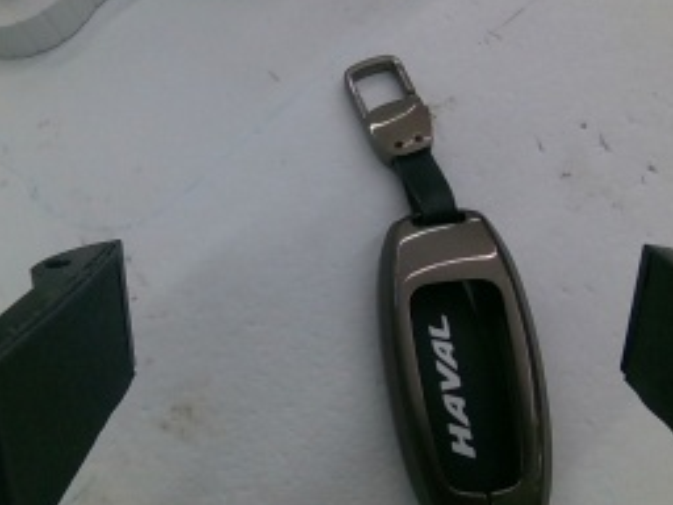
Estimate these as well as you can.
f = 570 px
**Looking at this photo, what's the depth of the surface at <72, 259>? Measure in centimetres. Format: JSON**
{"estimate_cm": 9.1}

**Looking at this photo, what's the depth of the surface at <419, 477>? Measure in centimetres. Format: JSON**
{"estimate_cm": 14.7}

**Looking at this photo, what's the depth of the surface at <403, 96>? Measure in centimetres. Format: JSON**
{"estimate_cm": 20.0}

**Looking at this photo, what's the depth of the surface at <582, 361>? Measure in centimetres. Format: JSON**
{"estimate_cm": 16.7}

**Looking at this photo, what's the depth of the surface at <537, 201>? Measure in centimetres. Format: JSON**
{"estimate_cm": 18.5}

